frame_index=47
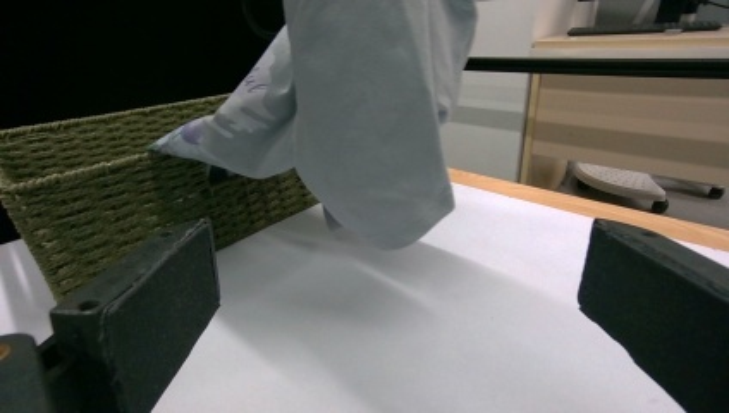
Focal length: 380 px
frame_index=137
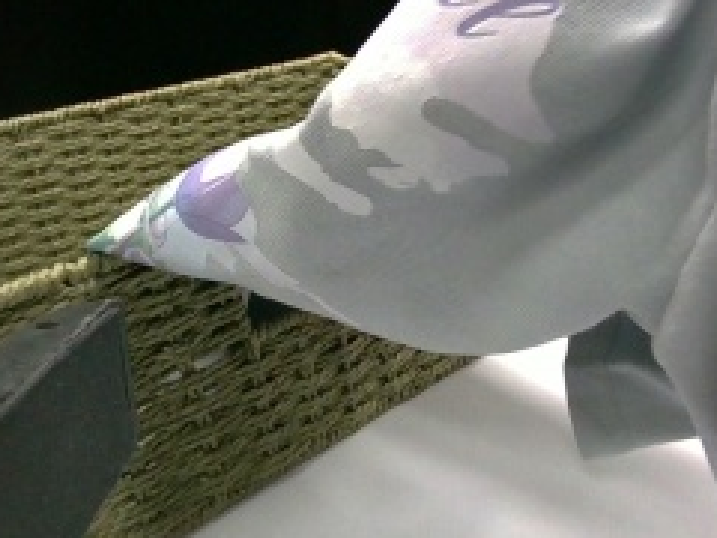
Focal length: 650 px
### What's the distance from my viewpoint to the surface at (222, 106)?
47.7cm, roughly.

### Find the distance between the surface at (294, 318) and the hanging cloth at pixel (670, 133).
I'd say 17.3cm.

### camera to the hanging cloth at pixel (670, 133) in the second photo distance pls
Roughly 10.4cm.

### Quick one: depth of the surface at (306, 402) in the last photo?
Close to 27.1cm.

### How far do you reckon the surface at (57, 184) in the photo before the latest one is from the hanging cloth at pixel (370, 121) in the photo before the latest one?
About 25.3cm.

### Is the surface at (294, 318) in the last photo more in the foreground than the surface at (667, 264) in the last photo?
No

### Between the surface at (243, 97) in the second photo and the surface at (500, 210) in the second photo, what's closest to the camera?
It's the surface at (500, 210) in the second photo.

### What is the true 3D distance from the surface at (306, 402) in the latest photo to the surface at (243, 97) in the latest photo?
About 28.7cm, straight-line.

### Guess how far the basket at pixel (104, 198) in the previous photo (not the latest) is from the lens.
31.7cm.

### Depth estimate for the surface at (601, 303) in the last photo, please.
Approximately 10.3cm.

